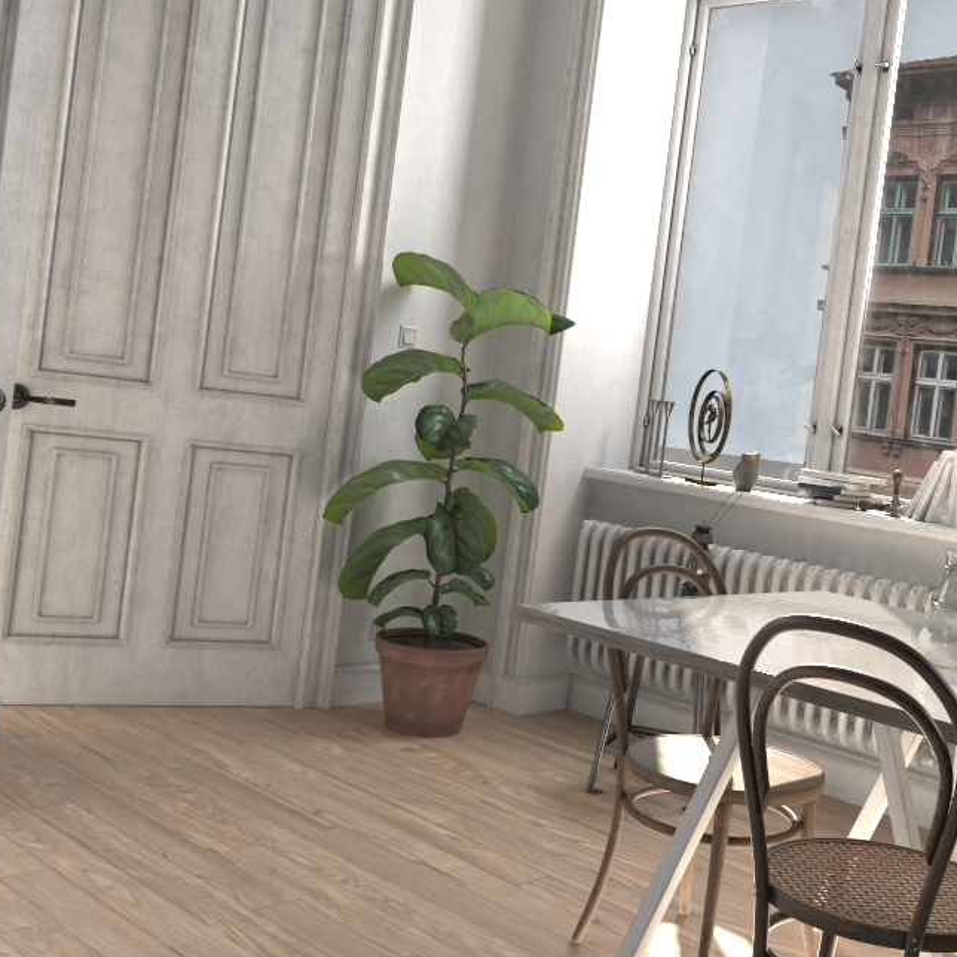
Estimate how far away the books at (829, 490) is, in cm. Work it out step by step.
Endpoints: (798, 488), (869, 492)
True size ≈ 24.5 cm
Apparent size = √((869 - 798)² + (492 - 488)²) = 71 px
Focal length ≈ 1320 px
Depth = focal length · true size / apparent size = 1320 · 24.5 / 71 = 455.5 cm
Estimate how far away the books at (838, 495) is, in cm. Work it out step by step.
Endpoints: (799, 494), (867, 498)
True size ≈ 23.4 cm
Apparent size = √((867 - 799)² + (498 - 494)²) = 68 px
Depth = focal length · true size / apparent size = 1320 · 23.4 / 68 = 454.2 cm
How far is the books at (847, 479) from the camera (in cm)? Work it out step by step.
Endpoints: (798, 474), (884, 485)
True size ≈ 29.4 cm
Apparent size = √((884 - 798)² + (485 - 474)²) = 87 px
Depth = focal length · true size / apparent size = 1320 · 29.4 / 87 = 446.1 cm
